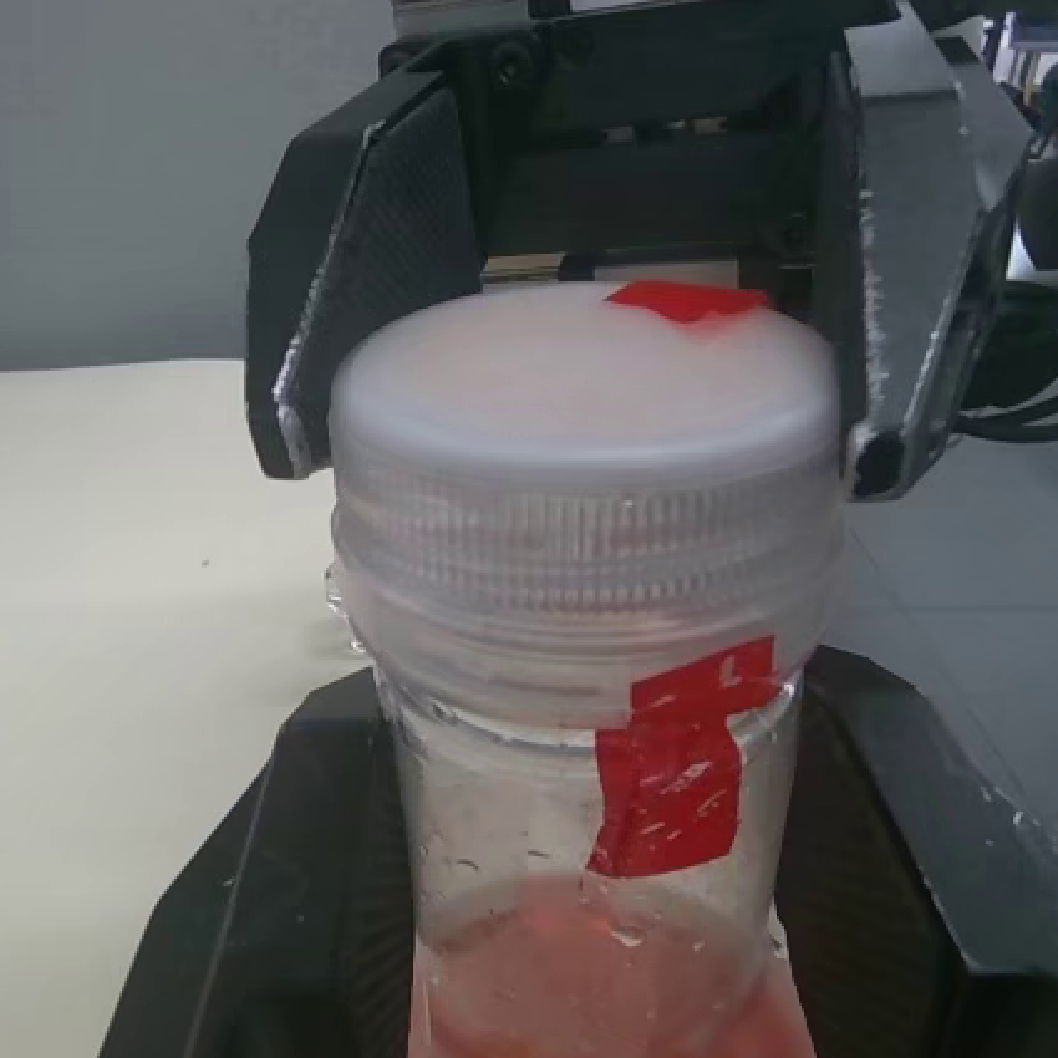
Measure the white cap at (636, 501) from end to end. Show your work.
Real size ≈ 3.3 cm
Edges: (336, 511), (839, 495)
Size in the image = √((839 − 336)² + (511 − 495)²) = 503 px
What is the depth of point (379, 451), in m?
0.061
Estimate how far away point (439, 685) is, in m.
0.065
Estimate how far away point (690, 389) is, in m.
0.061
